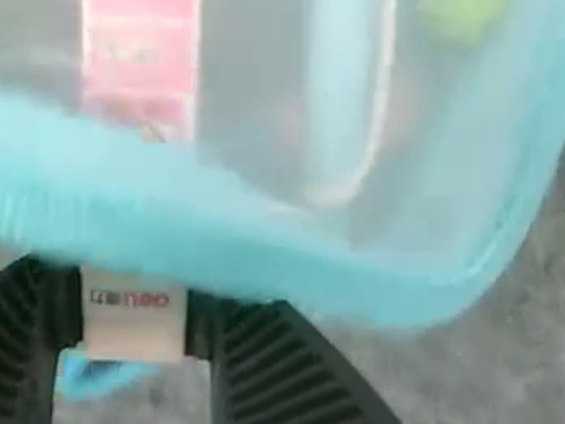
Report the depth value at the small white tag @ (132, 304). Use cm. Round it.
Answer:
I'd estimate 12 centimeters.
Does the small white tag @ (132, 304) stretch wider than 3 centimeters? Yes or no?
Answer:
no
